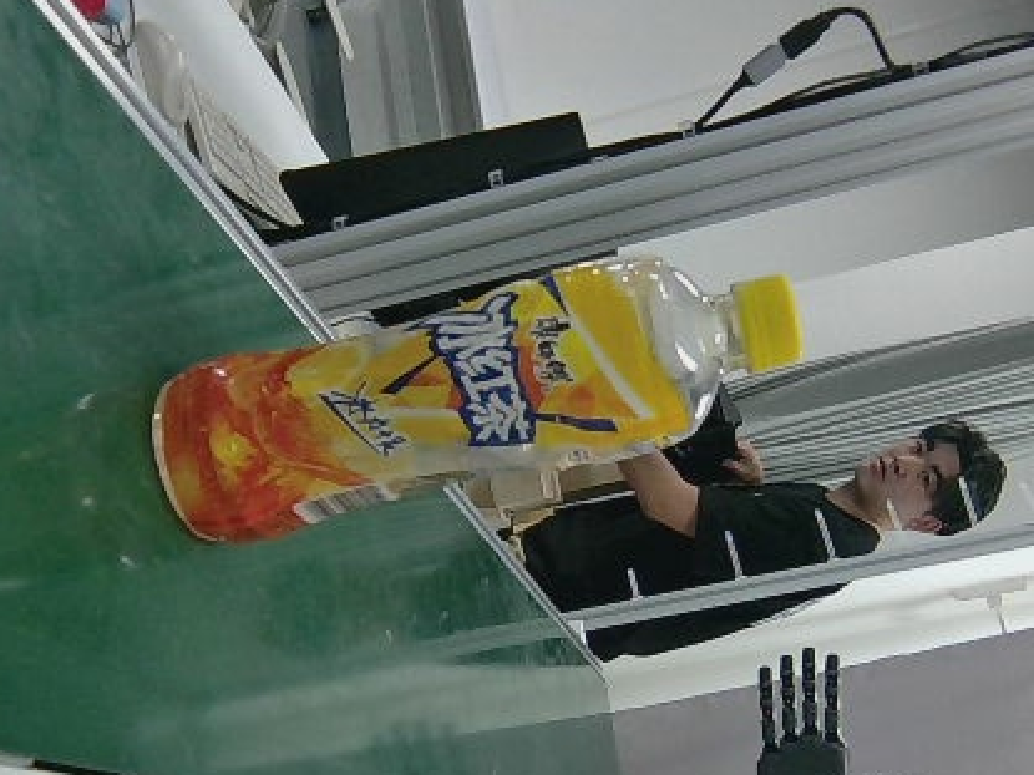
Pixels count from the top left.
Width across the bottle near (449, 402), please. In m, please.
Roughly 0.053m.
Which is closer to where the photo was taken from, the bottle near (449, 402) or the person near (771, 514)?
The bottle.
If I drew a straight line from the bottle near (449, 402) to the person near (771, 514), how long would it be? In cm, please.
Roughly 178.8cm.
